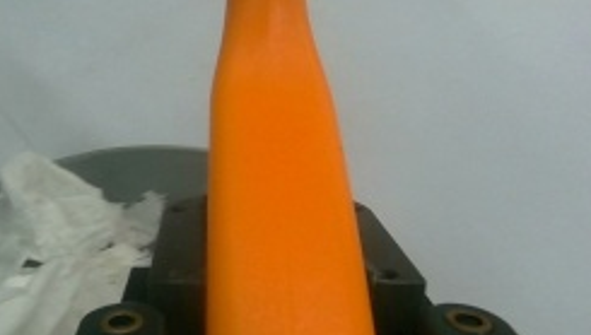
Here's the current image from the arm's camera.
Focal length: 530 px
In this image, the depth of pixel (442, 271) is roughly 7.8 inches.
Looking at pixel (256, 234) and pixel (425, 128), what sits nearer the lens is pixel (256, 234).
The segment joining pixel (442, 271) and the long orange plastic handle at (283, 220) has a length of 5.2 inches.
Looking through the camera, the long orange plastic handle at (283, 220) is about 3.2 inches away.
Pixel (481, 165) lies at roughly 9.2 inches from the camera.
In this image, the depth of pixel (242, 121) is roughly 3.6 inches.
Pixel (428, 331) is at a depth of 2.9 inches.
Between pixel (481, 165) and pixel (242, 121), the distance is 6.5 inches.
